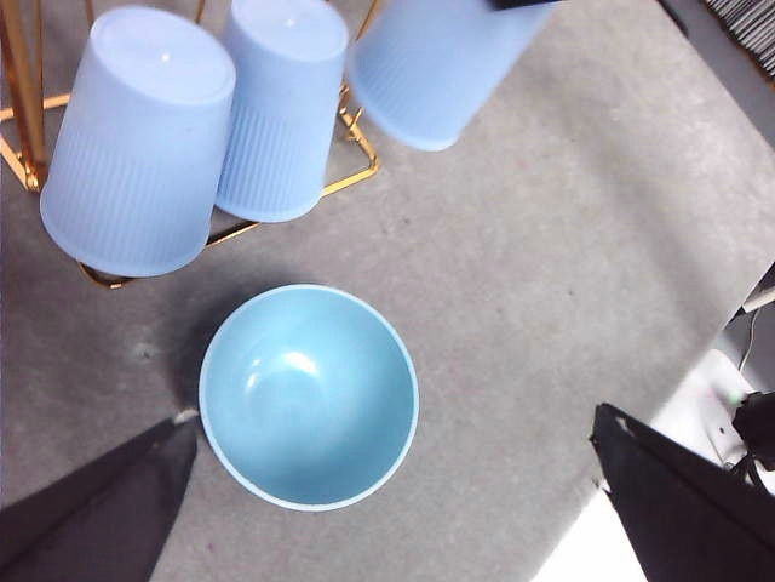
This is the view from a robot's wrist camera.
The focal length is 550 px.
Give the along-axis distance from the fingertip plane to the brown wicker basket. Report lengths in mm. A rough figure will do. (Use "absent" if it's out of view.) absent
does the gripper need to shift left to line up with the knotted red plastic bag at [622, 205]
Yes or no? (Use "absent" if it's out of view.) absent
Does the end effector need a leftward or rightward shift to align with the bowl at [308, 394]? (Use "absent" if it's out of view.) left
